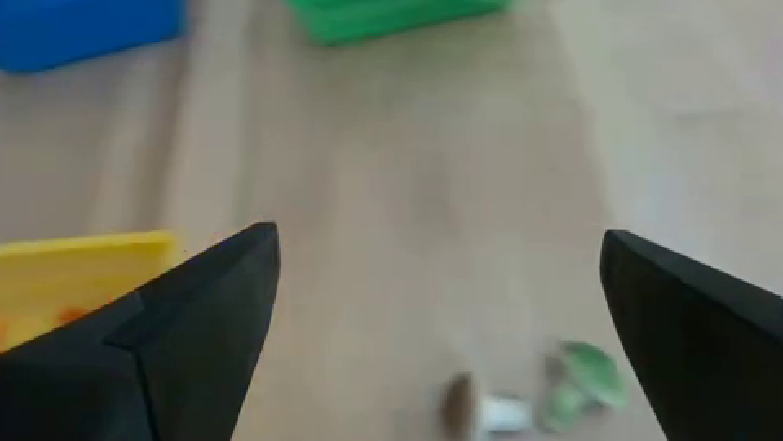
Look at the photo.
On the horizontal axis of the image, the gripper is positioned relative to the mushroom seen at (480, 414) on the left.
best vertical move in the frame to get closer to the mushroom: down
